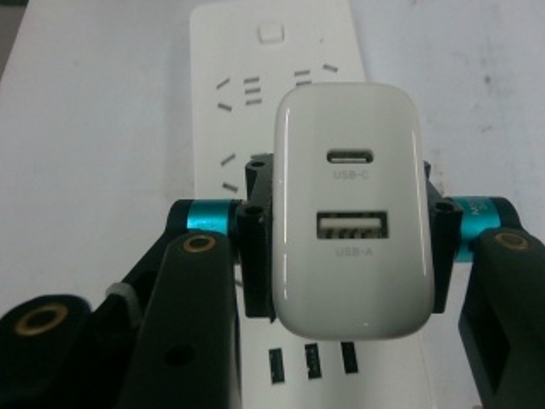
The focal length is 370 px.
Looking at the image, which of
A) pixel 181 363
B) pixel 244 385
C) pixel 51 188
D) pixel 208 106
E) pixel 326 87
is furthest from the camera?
pixel 51 188

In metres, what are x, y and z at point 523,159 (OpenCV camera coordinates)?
(0.133, -0.024, 0.184)

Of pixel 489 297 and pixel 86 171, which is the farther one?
pixel 86 171

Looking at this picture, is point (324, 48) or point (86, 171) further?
point (86, 171)

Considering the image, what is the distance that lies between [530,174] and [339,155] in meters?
0.15

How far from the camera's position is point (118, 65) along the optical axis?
0.24 metres

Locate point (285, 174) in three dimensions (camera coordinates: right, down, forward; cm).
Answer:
(0.3, -0.7, 8.6)

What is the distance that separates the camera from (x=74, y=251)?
0.20 m

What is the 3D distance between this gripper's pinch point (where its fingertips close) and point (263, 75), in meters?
0.10

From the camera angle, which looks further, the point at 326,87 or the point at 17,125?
the point at 17,125

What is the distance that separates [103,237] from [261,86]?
0.370ft

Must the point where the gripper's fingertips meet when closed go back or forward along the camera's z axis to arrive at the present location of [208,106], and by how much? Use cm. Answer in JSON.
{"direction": "forward", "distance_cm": 7.1}

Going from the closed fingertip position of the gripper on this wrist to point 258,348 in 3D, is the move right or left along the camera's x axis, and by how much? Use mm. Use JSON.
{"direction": "left", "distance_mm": 24}

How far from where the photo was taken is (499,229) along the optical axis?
0.248 ft

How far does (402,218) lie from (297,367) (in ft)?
0.28

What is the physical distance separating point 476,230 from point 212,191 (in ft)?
0.37

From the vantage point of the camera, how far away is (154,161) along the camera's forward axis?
211 mm

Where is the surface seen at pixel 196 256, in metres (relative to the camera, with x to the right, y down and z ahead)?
(-0.014, 0.010, 0.073)

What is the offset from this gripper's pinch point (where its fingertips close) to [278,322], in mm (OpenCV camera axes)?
(-16, 40, 35)

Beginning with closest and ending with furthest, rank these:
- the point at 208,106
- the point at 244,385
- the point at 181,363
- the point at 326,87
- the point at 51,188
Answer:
the point at 181,363 < the point at 326,87 < the point at 244,385 < the point at 208,106 < the point at 51,188

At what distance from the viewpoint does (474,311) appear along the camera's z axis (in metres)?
0.07

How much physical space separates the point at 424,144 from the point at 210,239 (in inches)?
6.09

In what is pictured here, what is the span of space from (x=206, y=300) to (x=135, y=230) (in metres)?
0.15

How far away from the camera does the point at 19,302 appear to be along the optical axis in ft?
0.64

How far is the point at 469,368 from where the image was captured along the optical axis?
0.16m

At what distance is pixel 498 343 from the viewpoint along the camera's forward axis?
2.55 inches

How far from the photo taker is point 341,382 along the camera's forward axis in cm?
13.6
